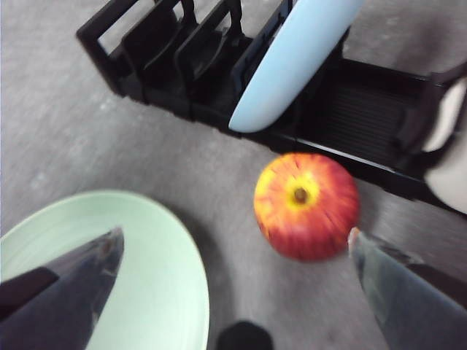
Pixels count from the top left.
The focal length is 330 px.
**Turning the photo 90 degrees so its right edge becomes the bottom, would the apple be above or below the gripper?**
Below

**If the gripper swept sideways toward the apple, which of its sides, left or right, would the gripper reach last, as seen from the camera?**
Right

